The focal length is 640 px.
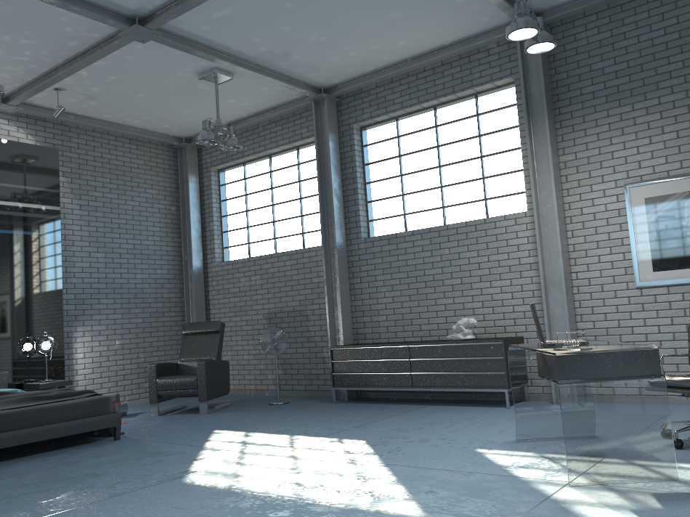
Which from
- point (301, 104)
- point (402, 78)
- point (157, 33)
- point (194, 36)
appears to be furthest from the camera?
point (301, 104)

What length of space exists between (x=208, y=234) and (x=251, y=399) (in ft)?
9.13

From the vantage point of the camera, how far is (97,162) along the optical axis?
9067mm

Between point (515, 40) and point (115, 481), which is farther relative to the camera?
point (515, 40)

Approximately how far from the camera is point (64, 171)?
341 inches

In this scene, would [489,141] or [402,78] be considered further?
[402,78]

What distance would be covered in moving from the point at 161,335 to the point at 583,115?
652cm

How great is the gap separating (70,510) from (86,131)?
6.52 meters

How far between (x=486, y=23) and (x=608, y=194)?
2.20m

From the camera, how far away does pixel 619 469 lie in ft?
11.4

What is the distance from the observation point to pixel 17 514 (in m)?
3.69

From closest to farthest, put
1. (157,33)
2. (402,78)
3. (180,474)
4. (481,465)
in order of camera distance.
(481,465), (180,474), (157,33), (402,78)

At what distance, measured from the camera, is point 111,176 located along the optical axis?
9214 millimetres

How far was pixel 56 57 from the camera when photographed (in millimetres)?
6884

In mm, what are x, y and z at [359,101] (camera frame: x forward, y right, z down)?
(8339, 183, -2035)

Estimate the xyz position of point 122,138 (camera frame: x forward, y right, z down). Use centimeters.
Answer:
(943, -327, -177)

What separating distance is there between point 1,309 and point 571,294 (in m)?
6.48

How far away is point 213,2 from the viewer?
598 cm

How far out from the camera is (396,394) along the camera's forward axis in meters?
7.83

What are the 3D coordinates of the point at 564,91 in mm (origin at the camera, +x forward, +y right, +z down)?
(6709, 2278, -1729)

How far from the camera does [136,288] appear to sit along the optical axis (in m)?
9.33

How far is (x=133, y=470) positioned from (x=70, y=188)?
17.0ft

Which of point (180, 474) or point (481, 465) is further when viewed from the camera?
point (180, 474)
